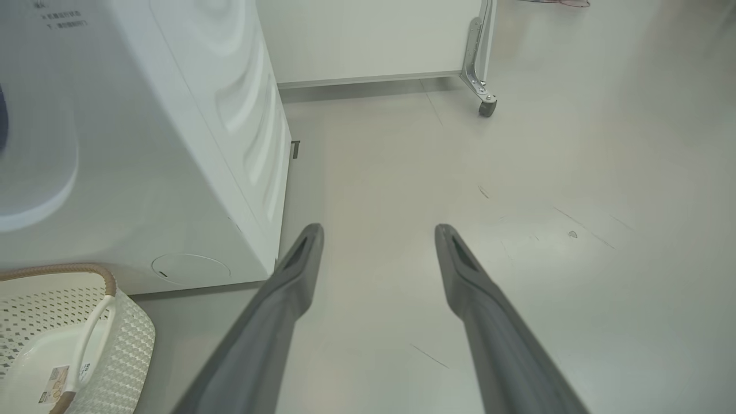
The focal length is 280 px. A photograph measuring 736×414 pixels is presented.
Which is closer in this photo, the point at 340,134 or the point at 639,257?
the point at 639,257

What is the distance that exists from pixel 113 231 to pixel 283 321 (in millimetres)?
421

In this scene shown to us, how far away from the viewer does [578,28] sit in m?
1.541

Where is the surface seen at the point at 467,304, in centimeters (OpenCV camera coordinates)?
(3.1, 2.4, 8.6)

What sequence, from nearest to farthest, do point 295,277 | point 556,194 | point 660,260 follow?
1. point 295,277
2. point 660,260
3. point 556,194

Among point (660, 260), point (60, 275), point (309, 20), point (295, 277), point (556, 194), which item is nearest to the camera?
point (295, 277)

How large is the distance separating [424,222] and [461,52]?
65.0 centimetres

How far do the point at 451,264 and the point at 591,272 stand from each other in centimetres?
59.5

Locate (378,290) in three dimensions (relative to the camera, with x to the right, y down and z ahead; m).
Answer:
(0.024, 0.118, 0.527)

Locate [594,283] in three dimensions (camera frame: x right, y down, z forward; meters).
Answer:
(0.429, 0.106, 0.509)

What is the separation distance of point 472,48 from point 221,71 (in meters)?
0.841

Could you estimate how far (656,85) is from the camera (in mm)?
1025

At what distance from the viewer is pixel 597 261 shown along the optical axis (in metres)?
0.540

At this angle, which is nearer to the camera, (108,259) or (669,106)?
(108,259)

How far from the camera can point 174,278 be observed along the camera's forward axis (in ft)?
1.525

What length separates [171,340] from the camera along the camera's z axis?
47.5cm

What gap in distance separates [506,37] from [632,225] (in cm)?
133.4

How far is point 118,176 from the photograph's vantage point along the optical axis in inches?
11.74

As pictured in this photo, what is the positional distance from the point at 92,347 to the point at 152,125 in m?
0.289

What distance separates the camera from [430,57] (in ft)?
2.978

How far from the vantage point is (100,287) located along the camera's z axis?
425 mm

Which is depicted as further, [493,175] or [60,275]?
[493,175]

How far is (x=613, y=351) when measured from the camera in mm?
430
